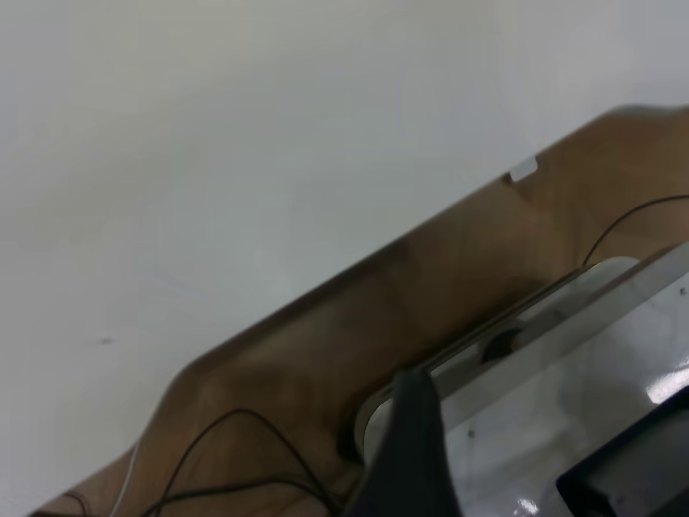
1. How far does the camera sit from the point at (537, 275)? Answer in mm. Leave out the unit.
1208
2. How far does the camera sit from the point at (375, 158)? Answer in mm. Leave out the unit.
395
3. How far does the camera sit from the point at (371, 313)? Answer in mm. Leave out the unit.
1125
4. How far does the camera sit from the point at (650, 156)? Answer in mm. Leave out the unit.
1298
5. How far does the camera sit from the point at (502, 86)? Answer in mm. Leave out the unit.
419
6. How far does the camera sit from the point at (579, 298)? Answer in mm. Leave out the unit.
1016
